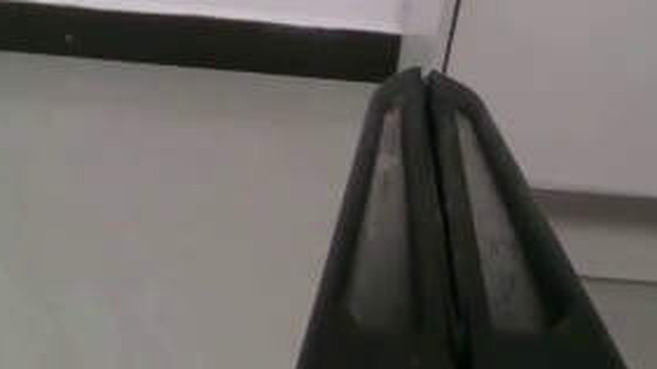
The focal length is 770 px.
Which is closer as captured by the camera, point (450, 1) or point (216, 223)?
point (450, 1)

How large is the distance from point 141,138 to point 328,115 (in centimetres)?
21.6

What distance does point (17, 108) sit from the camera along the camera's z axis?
868 mm

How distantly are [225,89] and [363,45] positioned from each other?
17.4 centimetres

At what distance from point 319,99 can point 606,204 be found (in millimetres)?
352

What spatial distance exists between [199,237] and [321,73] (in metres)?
0.27

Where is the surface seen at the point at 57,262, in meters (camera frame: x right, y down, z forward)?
(-0.264, 0.075, 0.753)

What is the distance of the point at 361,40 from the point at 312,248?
10.44 inches

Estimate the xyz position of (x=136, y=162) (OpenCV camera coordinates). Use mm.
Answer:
(-210, -25, 836)

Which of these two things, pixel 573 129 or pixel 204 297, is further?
pixel 204 297

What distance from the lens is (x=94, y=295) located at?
28.86 inches

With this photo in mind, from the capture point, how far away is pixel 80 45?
909 millimetres

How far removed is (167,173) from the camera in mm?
830

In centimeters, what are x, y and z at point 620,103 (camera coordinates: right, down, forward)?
(23.2, -6.4, 59.3)

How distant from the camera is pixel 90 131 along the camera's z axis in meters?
0.85

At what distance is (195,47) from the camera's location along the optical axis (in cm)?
90.7

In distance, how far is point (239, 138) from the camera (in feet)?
2.85

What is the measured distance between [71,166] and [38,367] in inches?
8.96

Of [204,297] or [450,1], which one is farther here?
[204,297]

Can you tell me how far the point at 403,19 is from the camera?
86.9 cm

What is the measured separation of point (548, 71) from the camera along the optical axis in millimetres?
572
